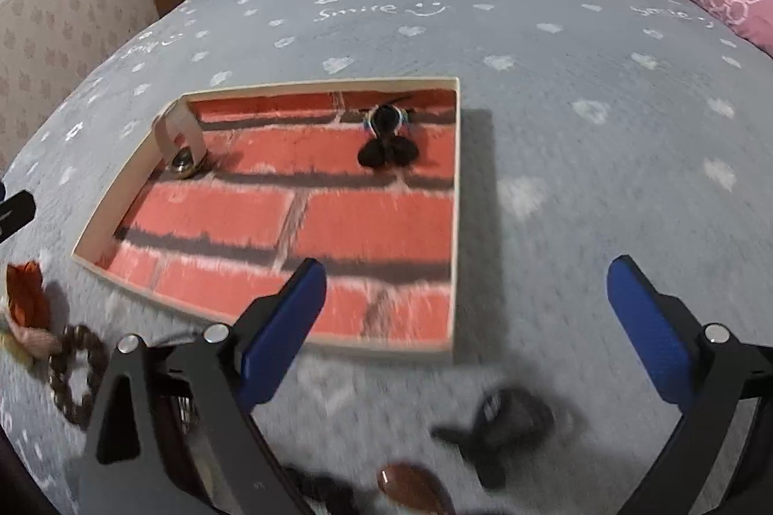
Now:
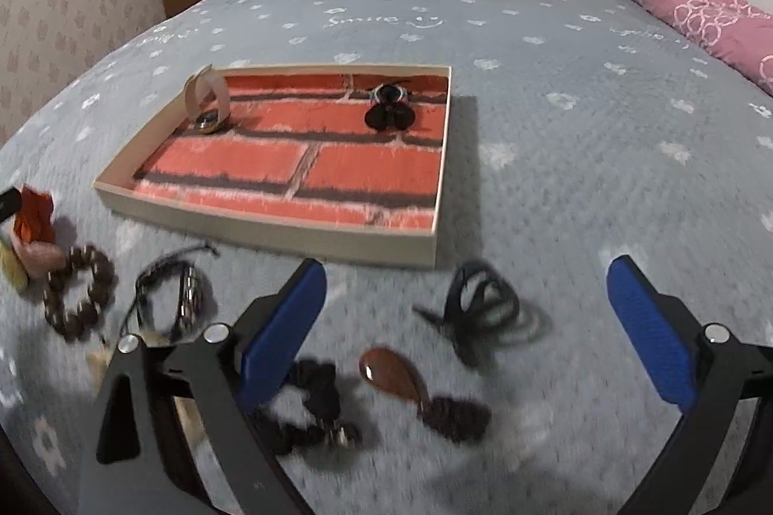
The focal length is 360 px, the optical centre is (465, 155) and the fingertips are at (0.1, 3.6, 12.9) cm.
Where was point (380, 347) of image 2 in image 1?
[398, 461]
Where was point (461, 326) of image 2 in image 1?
[486, 447]
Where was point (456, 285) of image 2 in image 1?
[478, 405]
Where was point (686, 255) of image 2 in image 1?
[734, 318]
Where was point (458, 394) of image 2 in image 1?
[486, 506]
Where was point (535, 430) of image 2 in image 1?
out of view
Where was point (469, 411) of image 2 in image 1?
out of view
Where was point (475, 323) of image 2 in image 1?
[502, 440]
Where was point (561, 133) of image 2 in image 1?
[594, 160]
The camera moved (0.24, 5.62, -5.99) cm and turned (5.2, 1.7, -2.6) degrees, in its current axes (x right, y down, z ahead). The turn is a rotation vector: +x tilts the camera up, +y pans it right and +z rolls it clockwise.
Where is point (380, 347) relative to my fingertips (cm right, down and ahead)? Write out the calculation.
In image 1: (398, 461)
Lens distortion: too large to triangulate
Depth by eye ~ 17.4 cm
Right of the camera ~ -4.6 cm
Down from the camera ~ 10.6 cm
From the fingertips = (right, down, depth) - fingertips = (-4.6, 10.6, 17.4) - (0.1, 3.6, 12.9) = (-4.7, 7.0, 4.5) cm
Between the fingers? no
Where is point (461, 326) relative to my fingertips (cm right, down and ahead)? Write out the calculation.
In image 1: (486, 447)
Lens distortion: too large to triangulate
Depth by eye ~ 16.0 cm
Right of the camera ~ -0.2 cm
Down from the camera ~ 8.3 cm
From the fingertips = (right, down, depth) - fingertips = (-0.2, 8.3, 16.0) - (0.1, 3.6, 12.9) = (-0.3, 4.7, 3.1) cm
Between the fingers? no
